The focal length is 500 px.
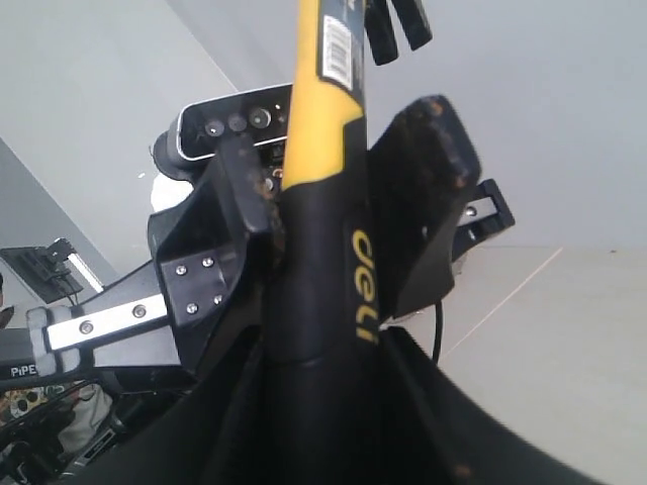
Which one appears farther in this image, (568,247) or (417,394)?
(568,247)

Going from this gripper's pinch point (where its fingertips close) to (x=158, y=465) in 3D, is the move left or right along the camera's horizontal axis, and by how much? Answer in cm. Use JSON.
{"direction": "left", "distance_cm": 2.2}

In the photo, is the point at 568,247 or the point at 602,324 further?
the point at 568,247

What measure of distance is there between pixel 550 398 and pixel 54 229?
194.9cm

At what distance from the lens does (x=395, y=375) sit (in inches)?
3.70

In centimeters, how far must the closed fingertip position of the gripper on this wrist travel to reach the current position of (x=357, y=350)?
2.9

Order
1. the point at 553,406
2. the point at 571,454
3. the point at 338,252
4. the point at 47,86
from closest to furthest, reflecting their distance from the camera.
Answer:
the point at 338,252, the point at 571,454, the point at 553,406, the point at 47,86

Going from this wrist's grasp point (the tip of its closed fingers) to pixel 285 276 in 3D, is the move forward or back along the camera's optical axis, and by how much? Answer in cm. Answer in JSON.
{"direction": "back", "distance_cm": 2.0}

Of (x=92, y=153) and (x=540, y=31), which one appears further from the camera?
(x=92, y=153)

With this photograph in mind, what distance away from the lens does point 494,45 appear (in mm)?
729

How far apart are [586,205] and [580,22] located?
0.300 meters

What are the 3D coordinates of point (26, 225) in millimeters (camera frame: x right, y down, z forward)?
(-1160, 14, 1977)

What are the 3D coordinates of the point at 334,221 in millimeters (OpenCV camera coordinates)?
(3, 0, 104)

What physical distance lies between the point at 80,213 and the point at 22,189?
22.4 centimetres

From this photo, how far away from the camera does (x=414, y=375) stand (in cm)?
9.1

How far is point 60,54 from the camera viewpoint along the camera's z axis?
1925mm

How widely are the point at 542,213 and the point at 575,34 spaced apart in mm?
363

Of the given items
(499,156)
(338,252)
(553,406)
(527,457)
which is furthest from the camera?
(499,156)

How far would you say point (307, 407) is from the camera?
8.6 cm

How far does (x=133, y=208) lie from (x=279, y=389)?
2136 mm

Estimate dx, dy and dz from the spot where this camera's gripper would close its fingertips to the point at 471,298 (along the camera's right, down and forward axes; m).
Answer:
(0.296, 0.118, 0.875)

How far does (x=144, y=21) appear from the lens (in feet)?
6.525

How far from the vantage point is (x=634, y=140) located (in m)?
0.629

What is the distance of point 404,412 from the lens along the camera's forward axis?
88mm

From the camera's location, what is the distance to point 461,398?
8.5cm

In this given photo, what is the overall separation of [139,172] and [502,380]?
1.740 m

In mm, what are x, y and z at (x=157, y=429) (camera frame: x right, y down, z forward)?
(-24, 31, 74)
